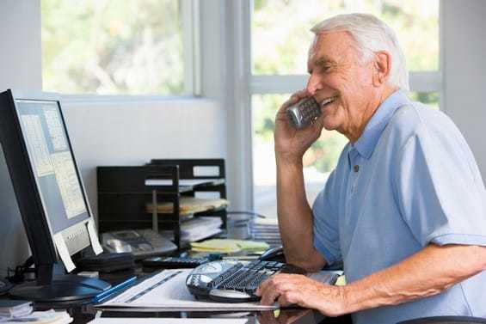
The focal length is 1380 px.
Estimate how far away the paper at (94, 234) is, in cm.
321.0
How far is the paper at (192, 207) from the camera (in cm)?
406.4
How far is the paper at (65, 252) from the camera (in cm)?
290.7
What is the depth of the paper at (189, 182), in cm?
413.0
